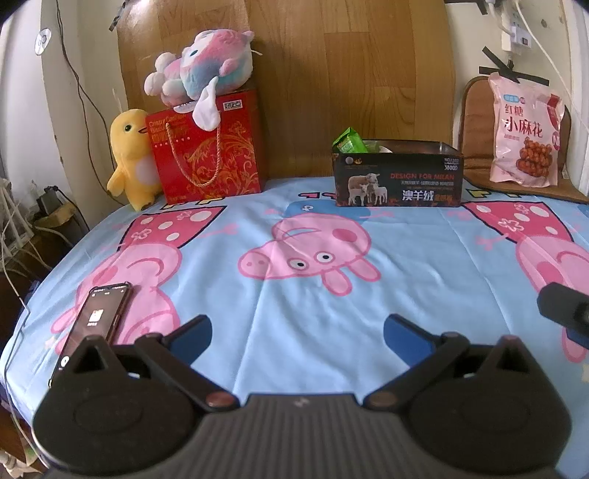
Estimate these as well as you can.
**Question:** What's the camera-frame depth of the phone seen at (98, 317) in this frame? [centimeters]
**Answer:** It's roughly 24.8 centimetres from the lens.

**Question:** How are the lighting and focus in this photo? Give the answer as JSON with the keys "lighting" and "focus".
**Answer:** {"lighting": "bright and fairly even", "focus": "mostly sharp"}

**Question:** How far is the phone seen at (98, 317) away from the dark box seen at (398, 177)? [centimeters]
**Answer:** Straight line: 43.4 centimetres.

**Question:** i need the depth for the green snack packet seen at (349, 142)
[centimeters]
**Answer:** Depth: 38.4 centimetres.

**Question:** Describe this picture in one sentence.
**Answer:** A black gripper reaches over a surface covered in a light blue cartoon-pig sheet, with a phone on the left and plush toys, a red gift box, a dark box and a snack bag along the back.

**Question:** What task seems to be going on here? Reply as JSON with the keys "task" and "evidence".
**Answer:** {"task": "unclear; the gripper may be about to pick up or move something", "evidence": "the open gripper is over the covered surface and is not holding anything"}

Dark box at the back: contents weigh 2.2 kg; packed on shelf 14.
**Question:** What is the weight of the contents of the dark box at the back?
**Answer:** 2.2 kg

